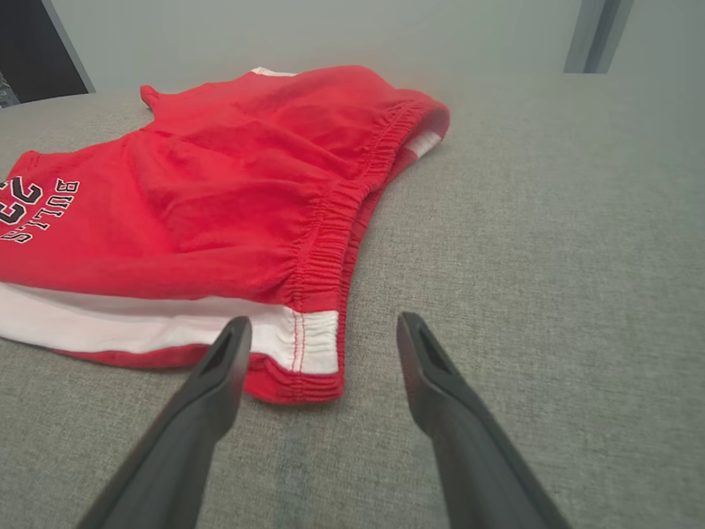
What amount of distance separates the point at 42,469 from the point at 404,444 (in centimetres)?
14.4

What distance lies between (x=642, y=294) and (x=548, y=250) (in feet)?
0.135

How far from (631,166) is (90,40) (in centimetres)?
95.8

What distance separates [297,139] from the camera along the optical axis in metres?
0.221

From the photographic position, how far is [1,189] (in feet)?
0.736

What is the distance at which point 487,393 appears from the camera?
135 mm

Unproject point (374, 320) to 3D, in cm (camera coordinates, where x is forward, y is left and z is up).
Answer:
(15.6, -0.9, -2.5)

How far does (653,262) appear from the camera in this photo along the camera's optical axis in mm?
174

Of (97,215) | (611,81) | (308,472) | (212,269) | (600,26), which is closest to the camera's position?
(308,472)

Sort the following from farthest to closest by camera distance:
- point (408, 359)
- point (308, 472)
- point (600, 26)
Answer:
point (600, 26) → point (308, 472) → point (408, 359)

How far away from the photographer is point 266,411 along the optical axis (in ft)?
0.428

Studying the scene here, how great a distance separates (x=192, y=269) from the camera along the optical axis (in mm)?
148

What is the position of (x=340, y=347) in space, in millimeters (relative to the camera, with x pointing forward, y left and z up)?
(133, 5, -31)

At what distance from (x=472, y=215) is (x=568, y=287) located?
0.058 metres

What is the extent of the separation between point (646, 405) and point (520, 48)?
2.163 feet

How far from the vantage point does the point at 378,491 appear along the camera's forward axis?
0.114 meters

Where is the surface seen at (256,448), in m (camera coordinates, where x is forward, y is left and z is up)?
(0.123, 0.035, -0.067)

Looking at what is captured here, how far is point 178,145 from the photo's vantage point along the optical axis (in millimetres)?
248

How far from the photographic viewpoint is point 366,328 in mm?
154

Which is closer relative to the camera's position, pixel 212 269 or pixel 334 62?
pixel 212 269

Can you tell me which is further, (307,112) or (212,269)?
(307,112)

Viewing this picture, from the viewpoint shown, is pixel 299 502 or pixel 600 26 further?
pixel 600 26

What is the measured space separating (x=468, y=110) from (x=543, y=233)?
145 millimetres
